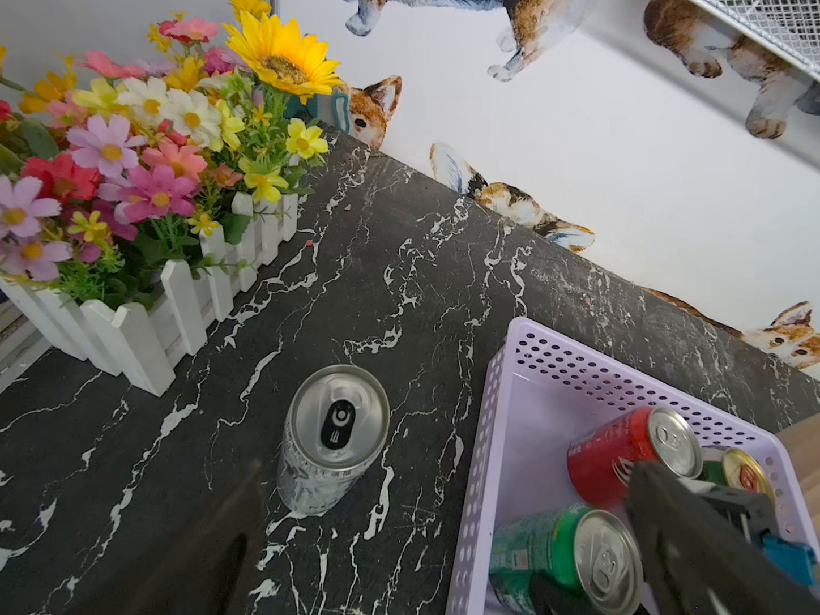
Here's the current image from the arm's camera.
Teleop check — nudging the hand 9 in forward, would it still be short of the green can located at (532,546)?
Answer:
no
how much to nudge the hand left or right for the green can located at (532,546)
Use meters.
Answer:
right: 0.057 m
